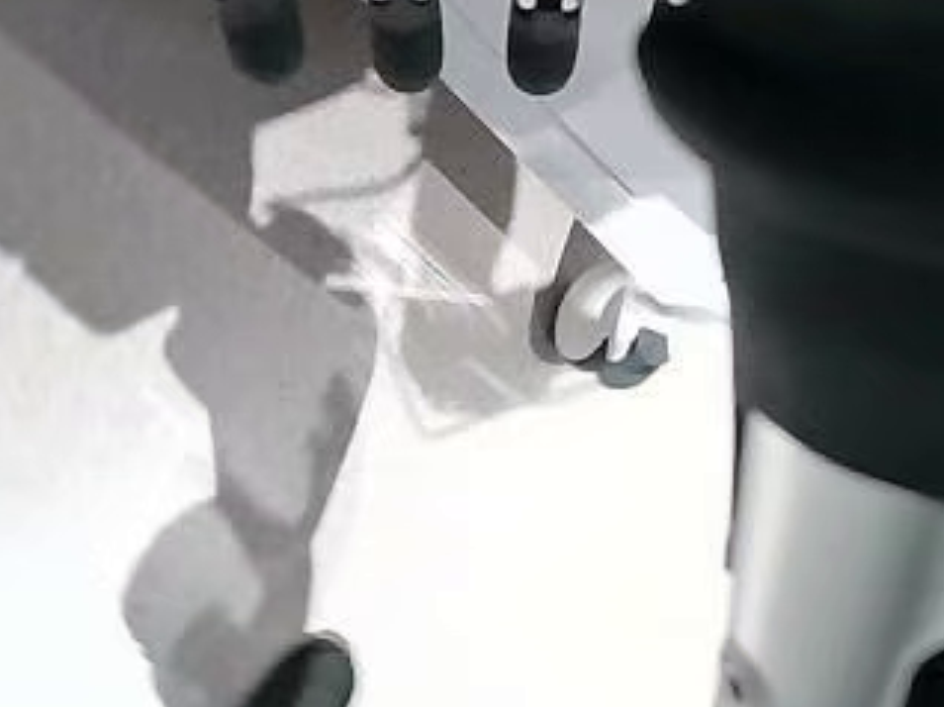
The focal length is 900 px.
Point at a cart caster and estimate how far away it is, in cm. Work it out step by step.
Pixel: (604, 331)
Opposite edges: (570, 282), (638, 383)
Apparent span = sqrt((638 - 570)**2 + (383 - 282)**2) = 122 px
Actual span ~ 10.1 cm
Depth = focal length * actual span / apparent span = 900 * 10.1 / 122 = 74.5 cm
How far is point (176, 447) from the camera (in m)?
0.668
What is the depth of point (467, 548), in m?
0.776
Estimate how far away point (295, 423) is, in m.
0.710
